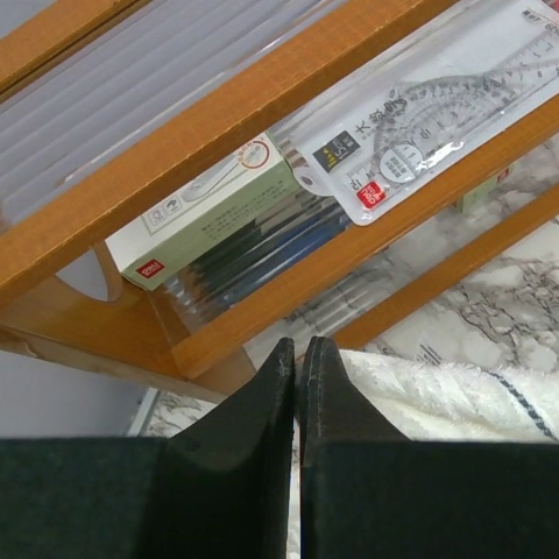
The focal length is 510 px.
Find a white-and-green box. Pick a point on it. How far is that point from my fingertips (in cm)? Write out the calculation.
Where the fingertips would meet: pixel (303, 349), depth ≈ 14.9 cm
White-and-green box: pixel (204, 210), depth ≈ 27.5 cm
Ahead = object depth − fingertip depth = 27.5 − 14.9 = 12.6 cm
Right of the fingertips ≈ -6.0 cm
Down from the fingertips ≈ -6.0 cm
Distance = √(ahead² + right² + down²) = √(12.6² + (-6.0)² + (-6.0)²) = 15.2 cm
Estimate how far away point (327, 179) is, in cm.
29.6
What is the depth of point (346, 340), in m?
0.404
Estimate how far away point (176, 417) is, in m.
0.437
